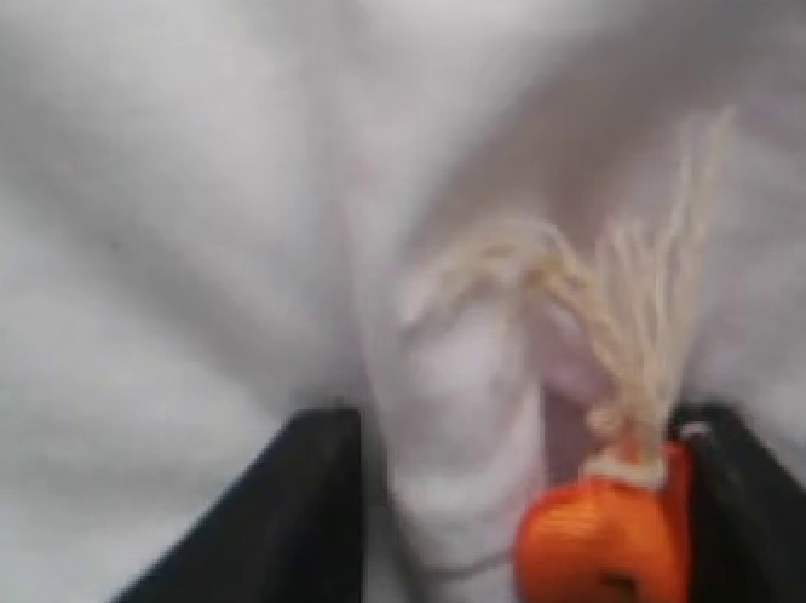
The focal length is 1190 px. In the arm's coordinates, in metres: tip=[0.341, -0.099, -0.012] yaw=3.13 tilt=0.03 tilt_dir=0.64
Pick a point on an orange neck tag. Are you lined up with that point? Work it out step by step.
Orange neck tag: at (603, 601)
Where the gripper would land: (525, 499)
Gap right in the picture ≈ 0.007 m
Gap up in the picture ≈ 0.003 m
Picture right, in the arm's axes = (cos(yaw), sin(yaw)) = (cos(3.13), sin(3.13)) = (-1.000, 0.012)
Picture up, in the arm's axes = (-sin(yaw), cos(yaw)) = (-0.012, -1.000)
Move = gap right × picture right + gap up × picture up = 0.007 × (-1.000, 0.012) + 0.003 × (-0.012, -1.000) = (-0.007, -0.003) m
Goal = tip + move = (0.341, -0.099) + (-0.007, -0.003) = (0.334, -0.102) m
Distance to move = √((-0.007)² + (-0.003)²) = 0.008 m
Lined up (within 0.02 m)? 0.008 < 0.02, so yes
